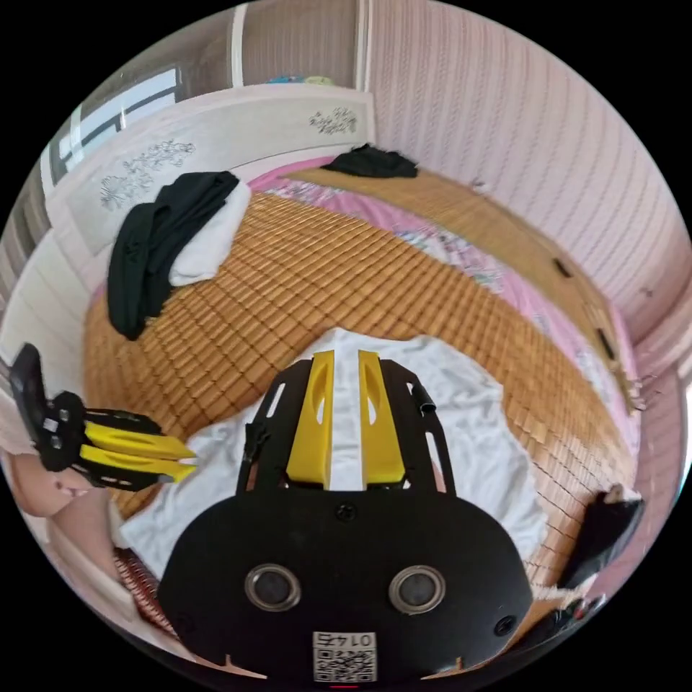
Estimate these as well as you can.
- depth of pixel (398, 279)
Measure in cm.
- About 39.5 cm.
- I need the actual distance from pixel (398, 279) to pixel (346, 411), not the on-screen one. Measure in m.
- 0.285 m or so.
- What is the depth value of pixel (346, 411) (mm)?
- Its depth is about 267 mm.
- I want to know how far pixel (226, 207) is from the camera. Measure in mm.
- Looks like 336 mm.
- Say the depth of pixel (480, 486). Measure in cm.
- It's roughly 21.8 cm from the lens.
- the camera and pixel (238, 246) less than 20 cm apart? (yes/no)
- No.
